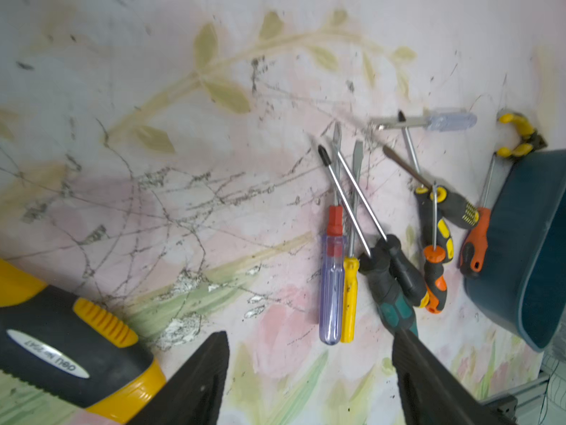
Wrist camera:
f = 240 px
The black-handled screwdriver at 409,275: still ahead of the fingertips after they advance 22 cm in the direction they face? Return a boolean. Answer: false
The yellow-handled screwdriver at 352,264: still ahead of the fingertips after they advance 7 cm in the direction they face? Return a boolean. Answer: true
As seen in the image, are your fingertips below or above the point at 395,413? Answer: above
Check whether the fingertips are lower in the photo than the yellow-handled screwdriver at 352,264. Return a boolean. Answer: true
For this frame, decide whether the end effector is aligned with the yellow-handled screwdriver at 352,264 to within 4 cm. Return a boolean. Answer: false
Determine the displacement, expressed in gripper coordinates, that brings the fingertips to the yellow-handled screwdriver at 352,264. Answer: right 3.5 cm, down 4.4 cm and forward 10.2 cm
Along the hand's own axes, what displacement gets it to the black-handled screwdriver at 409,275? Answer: right 9.3 cm, down 6.8 cm and forward 11.5 cm
